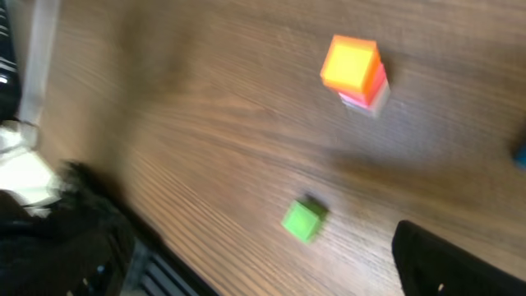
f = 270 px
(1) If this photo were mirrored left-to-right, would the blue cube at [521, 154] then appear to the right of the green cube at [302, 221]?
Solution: no
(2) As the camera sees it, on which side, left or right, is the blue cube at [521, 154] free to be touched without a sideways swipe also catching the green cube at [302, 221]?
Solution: right
